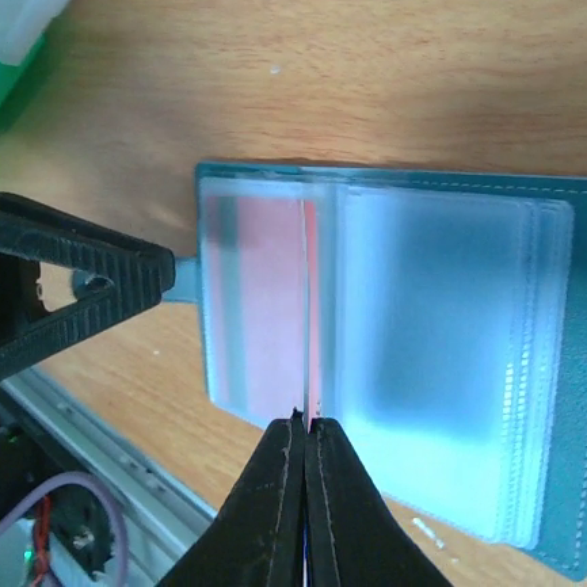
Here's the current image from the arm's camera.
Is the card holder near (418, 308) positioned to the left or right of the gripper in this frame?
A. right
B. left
A
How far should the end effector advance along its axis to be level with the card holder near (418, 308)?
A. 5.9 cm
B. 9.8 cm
A
